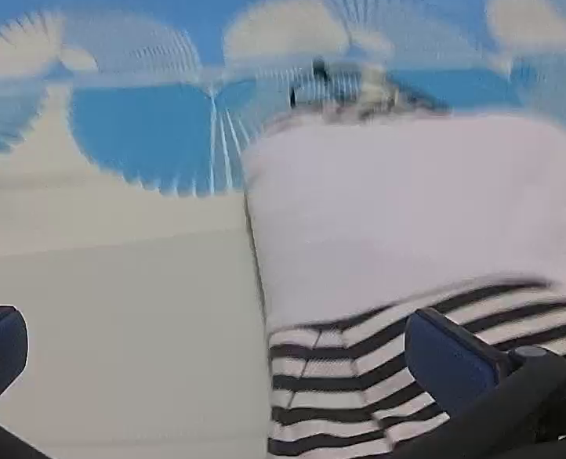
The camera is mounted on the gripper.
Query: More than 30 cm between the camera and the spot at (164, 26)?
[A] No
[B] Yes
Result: B
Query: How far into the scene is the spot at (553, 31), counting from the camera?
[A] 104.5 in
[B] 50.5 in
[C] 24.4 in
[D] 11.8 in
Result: C
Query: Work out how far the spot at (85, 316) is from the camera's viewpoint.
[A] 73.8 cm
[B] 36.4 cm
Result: B
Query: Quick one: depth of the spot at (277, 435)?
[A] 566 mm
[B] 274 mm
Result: B
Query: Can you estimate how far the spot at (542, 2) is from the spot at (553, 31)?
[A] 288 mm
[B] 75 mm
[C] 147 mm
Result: B
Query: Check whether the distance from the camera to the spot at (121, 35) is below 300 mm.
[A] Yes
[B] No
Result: B
